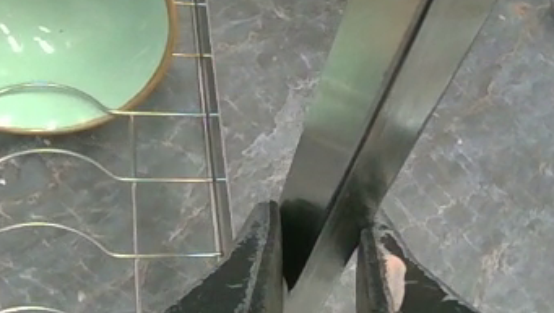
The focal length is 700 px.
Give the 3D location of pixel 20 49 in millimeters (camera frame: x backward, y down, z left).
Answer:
(-339, -51, 120)

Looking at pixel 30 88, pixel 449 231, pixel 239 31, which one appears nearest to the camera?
pixel 30 88

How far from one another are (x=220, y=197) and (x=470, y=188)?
15.2 centimetres

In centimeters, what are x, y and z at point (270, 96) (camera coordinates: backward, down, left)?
(-42.9, -3.7, 0.3)

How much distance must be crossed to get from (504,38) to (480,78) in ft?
0.167

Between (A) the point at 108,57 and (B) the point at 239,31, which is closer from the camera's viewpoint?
(A) the point at 108,57

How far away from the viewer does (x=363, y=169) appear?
115mm

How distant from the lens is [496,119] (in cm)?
45.7

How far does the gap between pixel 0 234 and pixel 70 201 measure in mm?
36

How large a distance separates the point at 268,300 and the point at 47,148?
1.022ft

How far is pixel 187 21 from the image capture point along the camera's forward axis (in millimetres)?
449

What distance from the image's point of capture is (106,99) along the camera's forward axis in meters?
0.341

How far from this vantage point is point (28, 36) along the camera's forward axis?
13.40 inches

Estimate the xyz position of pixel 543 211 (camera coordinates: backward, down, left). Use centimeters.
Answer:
(-42.2, 3.4, -16.4)

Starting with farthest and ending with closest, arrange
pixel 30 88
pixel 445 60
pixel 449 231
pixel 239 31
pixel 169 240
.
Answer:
pixel 239 31 → pixel 449 231 → pixel 169 240 → pixel 30 88 → pixel 445 60

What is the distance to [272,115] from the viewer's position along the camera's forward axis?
0.421 metres

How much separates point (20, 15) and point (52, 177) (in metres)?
0.085

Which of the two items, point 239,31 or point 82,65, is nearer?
point 82,65

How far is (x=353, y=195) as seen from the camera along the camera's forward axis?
0.395 feet

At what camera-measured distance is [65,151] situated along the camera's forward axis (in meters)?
0.379

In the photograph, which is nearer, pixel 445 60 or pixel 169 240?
pixel 445 60

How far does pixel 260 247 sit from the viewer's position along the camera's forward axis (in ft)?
0.376
